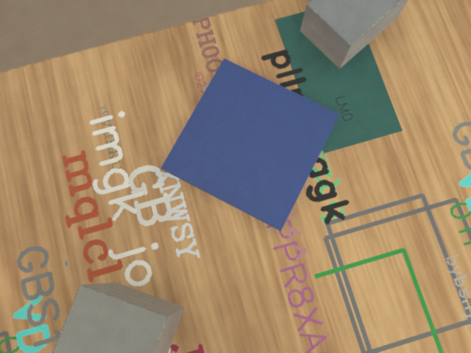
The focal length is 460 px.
the tile @ <251, 143> camera distance = 27cm
estimated depth of point <234, 289> = 25cm
point <263, 213> vs point <87, 299> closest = point <87, 299>
point <121, 289> distance from viewpoint = 23cm
point <387, 209> depth estimate = 26cm
